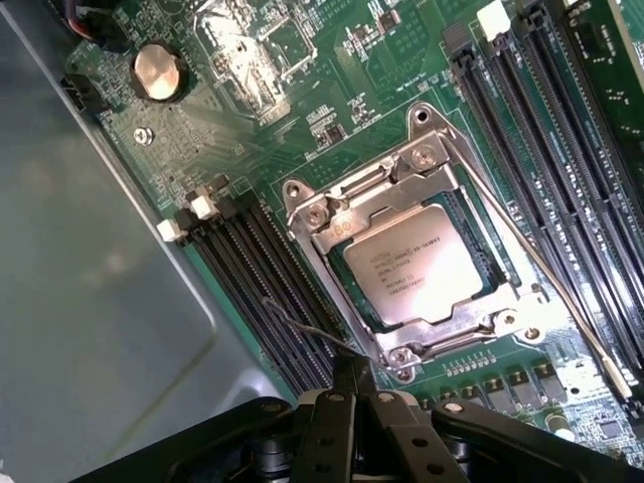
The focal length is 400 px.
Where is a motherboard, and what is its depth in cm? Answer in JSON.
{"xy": [201, 142], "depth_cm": 16.4}
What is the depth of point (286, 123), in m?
0.152
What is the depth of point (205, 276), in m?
0.185
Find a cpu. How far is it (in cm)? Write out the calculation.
Pixel: (415, 265)
Edge pixels: (387, 222), (442, 318)
Size in the image = √((442 − 387)² + (318 − 222)²) = 111 px
Real size ≈ 4.5 cm
Depth = focal length × real size ÷ size in the image = 400 × 4.5 ÷ 111 = 16.2 cm
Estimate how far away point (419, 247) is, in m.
0.147
